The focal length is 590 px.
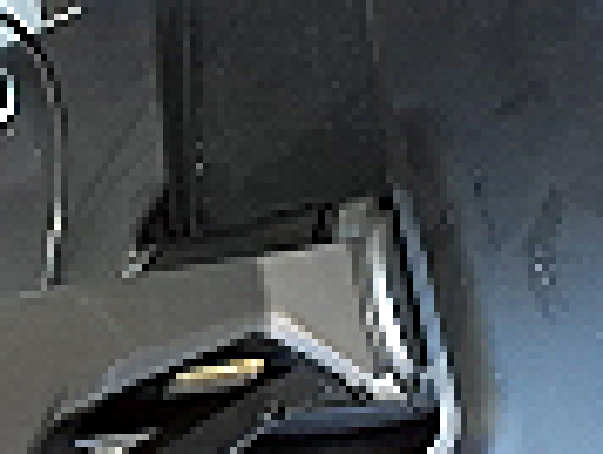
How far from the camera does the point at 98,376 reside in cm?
15.6

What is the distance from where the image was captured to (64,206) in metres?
0.52

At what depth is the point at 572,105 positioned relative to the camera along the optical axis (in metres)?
0.37

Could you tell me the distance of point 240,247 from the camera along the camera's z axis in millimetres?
363

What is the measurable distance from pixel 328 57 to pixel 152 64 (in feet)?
0.50

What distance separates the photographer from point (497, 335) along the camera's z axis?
37.3 cm

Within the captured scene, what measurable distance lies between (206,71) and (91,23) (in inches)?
4.55

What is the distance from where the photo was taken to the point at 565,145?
36.8cm

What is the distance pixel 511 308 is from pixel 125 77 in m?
0.37

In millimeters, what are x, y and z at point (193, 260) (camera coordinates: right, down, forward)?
(-67, 21, 369)

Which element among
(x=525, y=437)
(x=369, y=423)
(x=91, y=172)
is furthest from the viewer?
(x=91, y=172)

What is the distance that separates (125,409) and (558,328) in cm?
25.4

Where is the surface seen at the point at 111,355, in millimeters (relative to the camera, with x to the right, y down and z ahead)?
(-51, 34, 161)

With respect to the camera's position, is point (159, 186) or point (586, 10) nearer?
point (586, 10)

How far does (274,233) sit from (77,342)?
212 millimetres

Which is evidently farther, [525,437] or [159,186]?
[159,186]

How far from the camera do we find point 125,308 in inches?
6.67

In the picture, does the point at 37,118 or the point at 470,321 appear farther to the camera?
the point at 37,118

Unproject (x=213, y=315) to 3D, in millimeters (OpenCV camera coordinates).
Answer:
(-31, 31, 211)

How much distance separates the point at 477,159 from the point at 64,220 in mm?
352

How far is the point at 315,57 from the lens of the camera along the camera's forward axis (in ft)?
1.57

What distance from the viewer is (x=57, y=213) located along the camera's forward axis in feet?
1.69

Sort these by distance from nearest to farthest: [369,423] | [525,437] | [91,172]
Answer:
[525,437] < [369,423] < [91,172]
